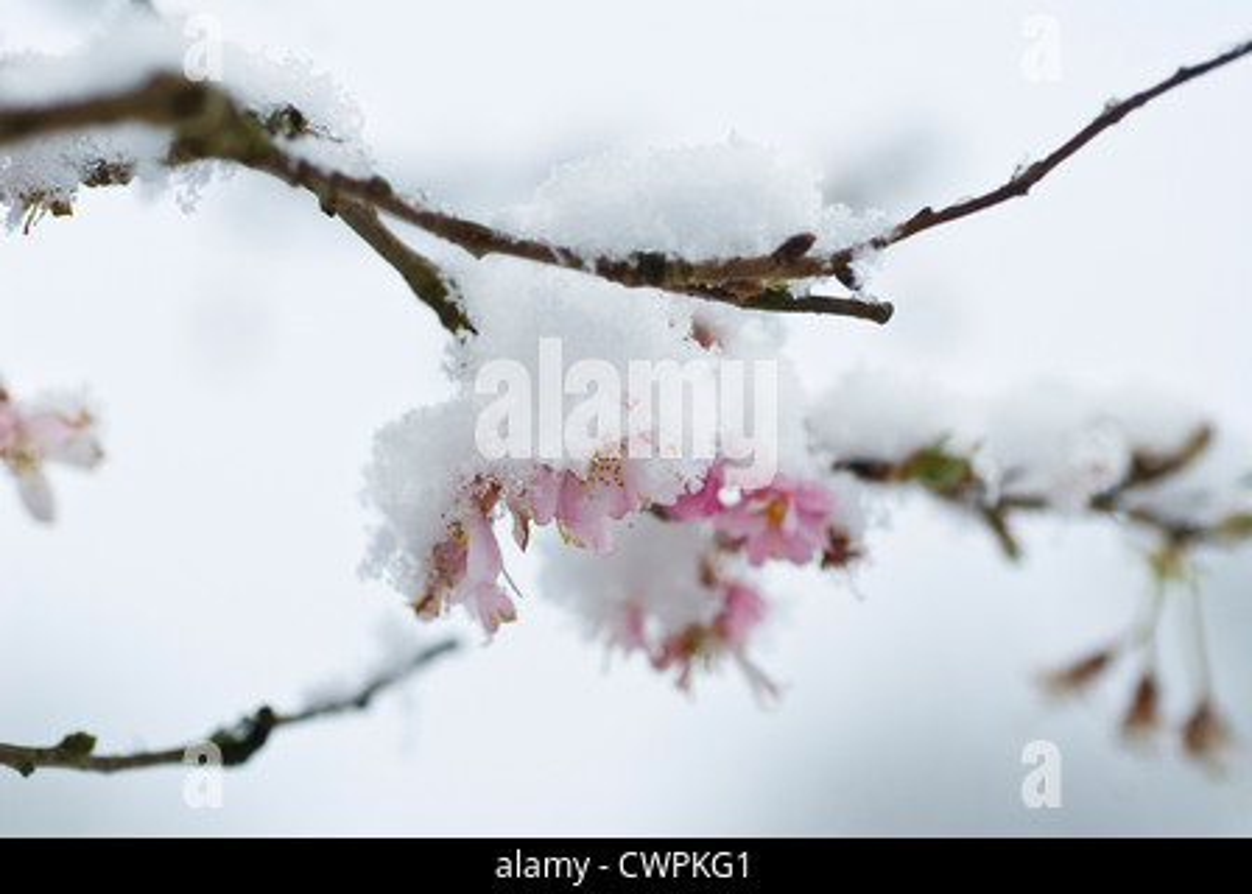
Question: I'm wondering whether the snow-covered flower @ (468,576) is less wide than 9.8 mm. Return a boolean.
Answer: false

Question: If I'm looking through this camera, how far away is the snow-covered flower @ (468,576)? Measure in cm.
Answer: 46.9 cm

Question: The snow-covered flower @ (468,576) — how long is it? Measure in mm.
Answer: 30 mm

